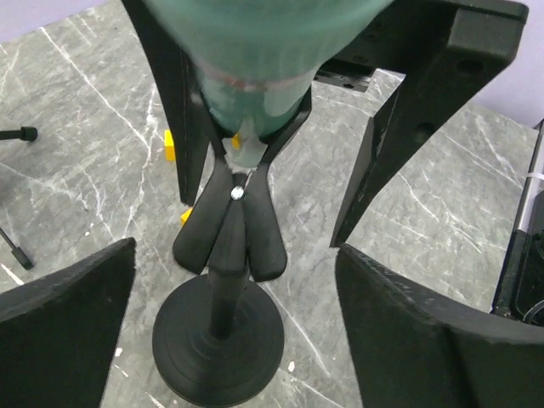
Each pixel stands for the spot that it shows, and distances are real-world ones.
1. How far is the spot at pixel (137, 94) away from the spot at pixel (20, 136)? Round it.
15 centimetres
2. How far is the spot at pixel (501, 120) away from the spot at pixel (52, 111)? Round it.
64 centimetres
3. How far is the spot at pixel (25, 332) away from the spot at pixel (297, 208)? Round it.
35 centimetres
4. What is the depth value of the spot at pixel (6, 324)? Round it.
7 centimetres
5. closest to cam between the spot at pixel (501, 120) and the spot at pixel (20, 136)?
the spot at pixel (20, 136)
